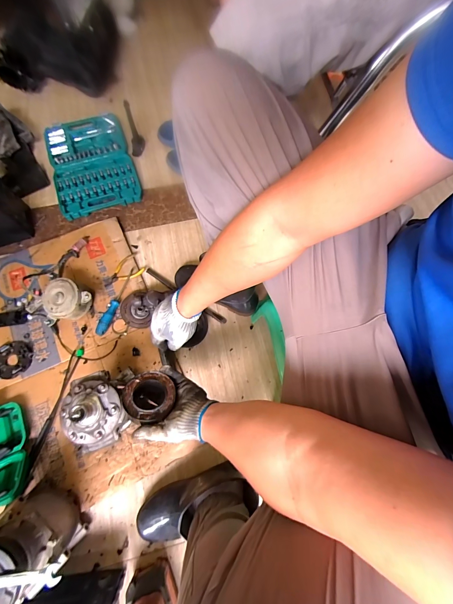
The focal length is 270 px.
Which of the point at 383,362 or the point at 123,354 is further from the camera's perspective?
the point at 123,354

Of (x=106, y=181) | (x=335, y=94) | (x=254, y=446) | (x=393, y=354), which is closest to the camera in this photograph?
(x=393, y=354)

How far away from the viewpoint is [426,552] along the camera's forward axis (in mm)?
152

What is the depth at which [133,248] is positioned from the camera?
798 millimetres

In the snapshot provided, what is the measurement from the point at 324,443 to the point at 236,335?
49.6 centimetres

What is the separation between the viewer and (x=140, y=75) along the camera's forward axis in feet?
3.38

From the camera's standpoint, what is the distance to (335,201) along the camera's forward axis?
24.7cm

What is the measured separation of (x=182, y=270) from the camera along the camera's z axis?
74.9cm

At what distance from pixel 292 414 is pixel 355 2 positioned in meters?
0.61

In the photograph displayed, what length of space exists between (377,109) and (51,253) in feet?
2.73

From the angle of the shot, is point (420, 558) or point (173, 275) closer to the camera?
point (420, 558)

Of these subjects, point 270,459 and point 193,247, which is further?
point 193,247

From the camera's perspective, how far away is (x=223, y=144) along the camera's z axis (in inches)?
13.51

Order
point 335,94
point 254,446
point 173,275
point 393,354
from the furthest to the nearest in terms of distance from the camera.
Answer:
point 173,275 > point 335,94 > point 254,446 > point 393,354

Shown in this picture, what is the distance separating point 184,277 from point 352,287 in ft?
1.67

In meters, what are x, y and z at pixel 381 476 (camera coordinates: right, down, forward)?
(0.108, 0.121, 0.186)

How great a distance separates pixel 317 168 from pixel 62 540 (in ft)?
2.41

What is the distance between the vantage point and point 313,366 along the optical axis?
1.079ft

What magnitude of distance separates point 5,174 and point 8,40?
45.1 cm

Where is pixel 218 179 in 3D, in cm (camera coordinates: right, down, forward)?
(-1.1, -16.9, 36.8)

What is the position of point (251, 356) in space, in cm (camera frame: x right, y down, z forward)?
(6.6, 14.6, 71.3)

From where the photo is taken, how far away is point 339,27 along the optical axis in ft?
1.40

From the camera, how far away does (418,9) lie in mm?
434
